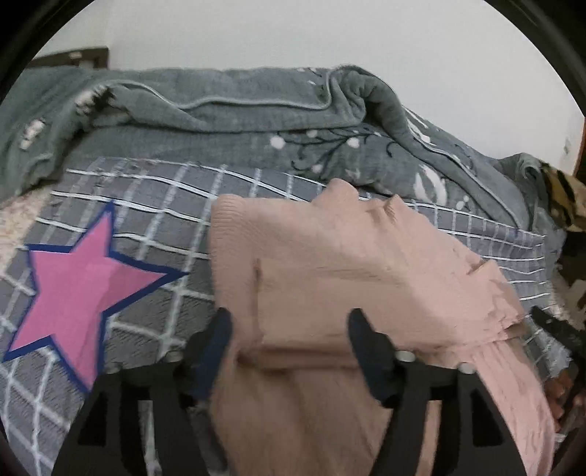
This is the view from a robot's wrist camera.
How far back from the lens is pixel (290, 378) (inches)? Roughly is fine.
~4 inches

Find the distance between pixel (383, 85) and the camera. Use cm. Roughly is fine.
~26 centimeters

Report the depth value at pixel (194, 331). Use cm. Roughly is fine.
~13 centimeters

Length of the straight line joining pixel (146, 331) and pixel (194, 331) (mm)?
~32 millimeters

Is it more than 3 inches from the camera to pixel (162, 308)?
yes

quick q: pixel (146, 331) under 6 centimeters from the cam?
no

